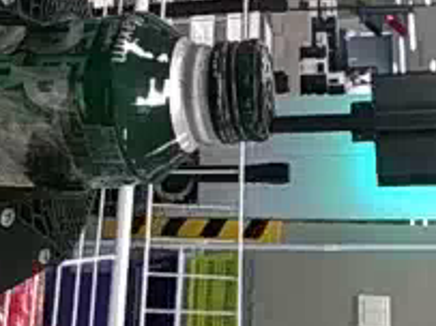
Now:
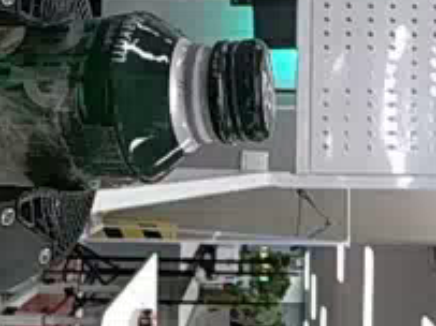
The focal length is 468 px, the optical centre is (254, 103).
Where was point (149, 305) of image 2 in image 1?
out of view
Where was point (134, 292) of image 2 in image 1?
out of view
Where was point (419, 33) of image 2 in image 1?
out of view
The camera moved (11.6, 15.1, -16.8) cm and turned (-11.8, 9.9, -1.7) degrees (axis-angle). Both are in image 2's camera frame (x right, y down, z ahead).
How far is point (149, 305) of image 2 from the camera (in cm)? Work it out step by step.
In image 1: out of view, so can't triangulate
Estimated depth: about 164.5 cm
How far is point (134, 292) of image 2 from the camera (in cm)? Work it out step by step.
In image 1: out of view, so can't triangulate
Estimated depth: about 146.5 cm
